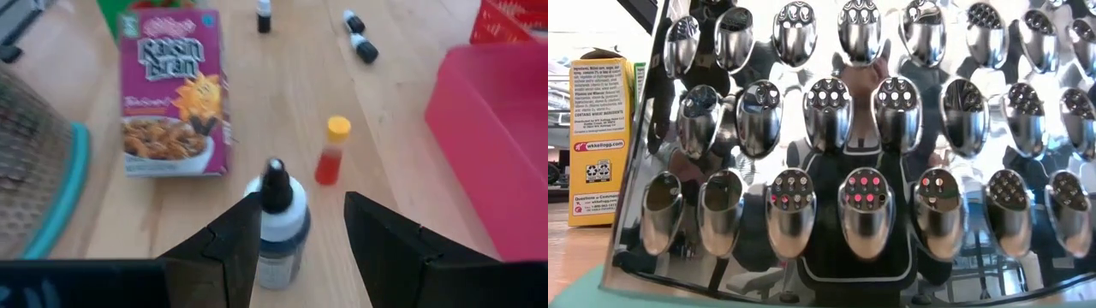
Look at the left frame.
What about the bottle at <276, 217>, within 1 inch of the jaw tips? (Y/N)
Y
